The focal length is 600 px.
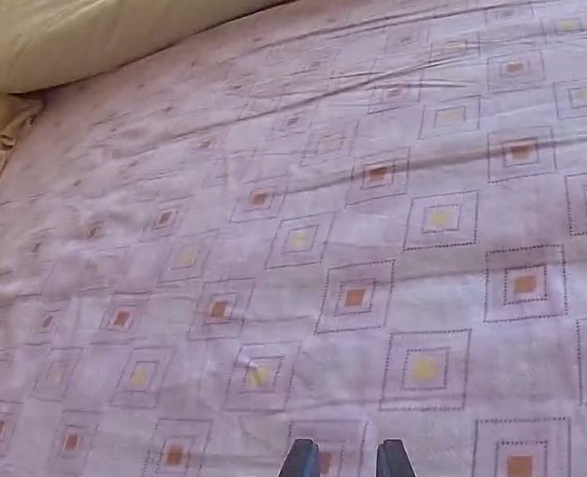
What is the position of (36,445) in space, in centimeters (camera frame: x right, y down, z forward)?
(-15.2, 11.5, 32.0)

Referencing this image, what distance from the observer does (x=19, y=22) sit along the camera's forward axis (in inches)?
31.13

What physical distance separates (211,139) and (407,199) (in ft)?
0.685

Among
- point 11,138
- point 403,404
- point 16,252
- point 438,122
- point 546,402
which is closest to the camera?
point 546,402

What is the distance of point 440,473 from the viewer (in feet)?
0.656

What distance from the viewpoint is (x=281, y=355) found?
0.278m

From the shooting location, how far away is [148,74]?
67.1 cm

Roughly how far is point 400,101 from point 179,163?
0.585 ft

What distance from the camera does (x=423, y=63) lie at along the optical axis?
400 mm

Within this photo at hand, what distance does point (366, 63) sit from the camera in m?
0.439

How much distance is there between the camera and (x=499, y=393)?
0.692ft

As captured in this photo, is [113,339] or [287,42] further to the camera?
[287,42]

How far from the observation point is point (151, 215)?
16.82 inches

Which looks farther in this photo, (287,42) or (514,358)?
(287,42)

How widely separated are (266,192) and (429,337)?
0.165 meters

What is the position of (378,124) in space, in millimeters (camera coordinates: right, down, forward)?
(51, -70, 370)

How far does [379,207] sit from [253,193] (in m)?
0.097

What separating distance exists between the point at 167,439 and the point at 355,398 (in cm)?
9.6

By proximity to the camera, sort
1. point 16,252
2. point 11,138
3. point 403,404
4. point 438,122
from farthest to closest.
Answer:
1. point 11,138
2. point 16,252
3. point 438,122
4. point 403,404

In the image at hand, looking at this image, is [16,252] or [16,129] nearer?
[16,252]

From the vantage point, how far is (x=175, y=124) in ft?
1.733

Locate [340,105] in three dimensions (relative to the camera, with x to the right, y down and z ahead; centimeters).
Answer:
(3.1, -9.1, 41.1)

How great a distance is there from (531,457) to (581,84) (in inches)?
8.62
